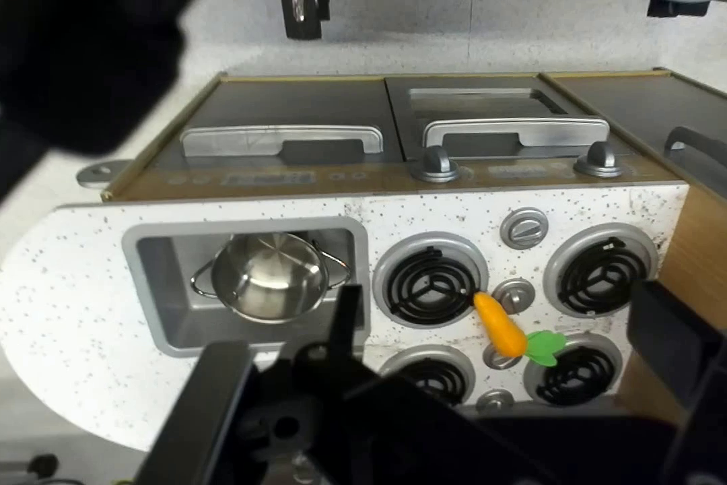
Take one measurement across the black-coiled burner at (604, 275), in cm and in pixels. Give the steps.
Actual span ≈ 9.3 cm
Edge pixels: (572, 309), (629, 250)
Apparent span = √((629 − 572)² + (309 − 250)²) = 82 px
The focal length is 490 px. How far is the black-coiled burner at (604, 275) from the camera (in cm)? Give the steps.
Distance from the camera = focal length × actual span / apparent span = 490 × 9.3 / 82 = 55.6 cm
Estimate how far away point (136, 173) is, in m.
0.543
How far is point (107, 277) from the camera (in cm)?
53.3
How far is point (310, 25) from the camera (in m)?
0.243
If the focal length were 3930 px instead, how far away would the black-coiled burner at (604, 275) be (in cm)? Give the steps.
Distance from the camera = focal length × actual span / apparent span = 3930 × 9.3 / 82 = 445.7 cm
